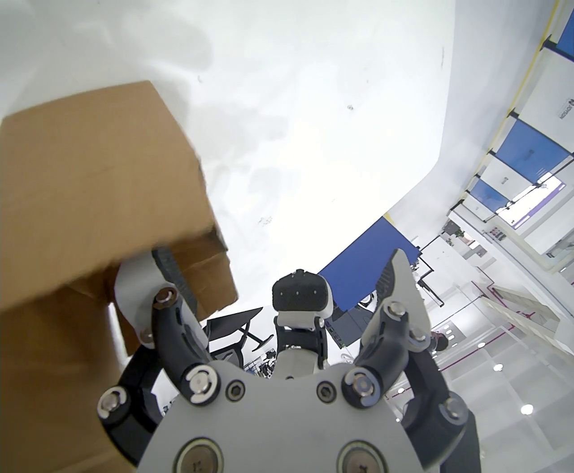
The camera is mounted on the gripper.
1. What's the distance to the point at (x=487, y=387) from the camera position? Report lengths in inches. Return JSON.
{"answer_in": 192.0}
2. What's the distance to the point at (x=408, y=283) from the camera position? Report lengths in inches. Return JSON.
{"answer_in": 4.0}
3. What's the distance to the point at (x=499, y=298) from the camera position? Report lengths in inches. Return JSON.
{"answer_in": 221.7}
4. What's the distance to the point at (x=193, y=77) from the camera position? Report lengths in inches. Return JSON.
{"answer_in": 5.1}
5. What's the distance to the point at (x=507, y=341) from the camera position? Report lengths in inches. Return JSON.
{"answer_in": 218.3}
6. What's the distance to the point at (x=441, y=88) from the camera position? Report lengths in inches. Return JSON.
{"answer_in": 11.0}
7. Depth to the point at (x=97, y=75), please. Report lengths in inches. Return JSON.
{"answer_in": 4.1}
8. What is the distance between the point at (x=441, y=88) and the point at (x=499, y=298), measured point to point? Report lengths in inches. Return JSON.
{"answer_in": 324.2}
